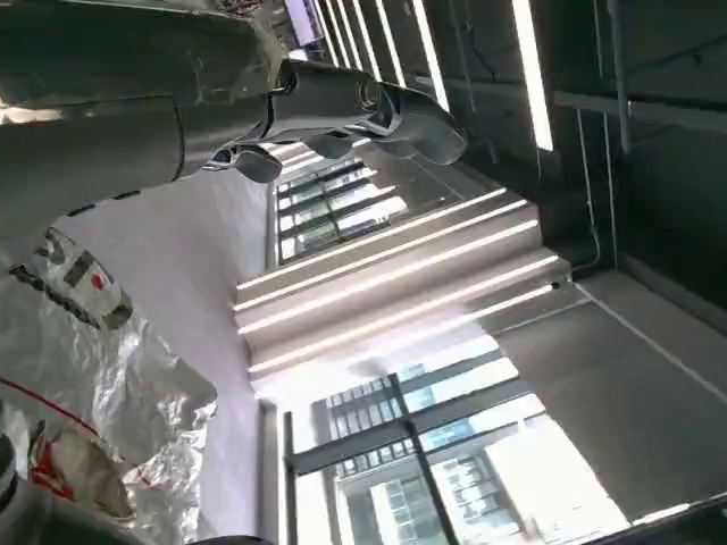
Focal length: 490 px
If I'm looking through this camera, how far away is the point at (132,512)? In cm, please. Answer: Approx. 46.6cm
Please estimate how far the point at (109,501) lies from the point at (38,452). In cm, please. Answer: Approx. 8.5cm
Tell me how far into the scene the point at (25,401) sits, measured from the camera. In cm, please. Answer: Approx. 41.4cm
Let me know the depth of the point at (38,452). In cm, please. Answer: Approx. 40.5cm
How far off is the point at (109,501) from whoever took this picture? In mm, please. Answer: Approx. 447mm
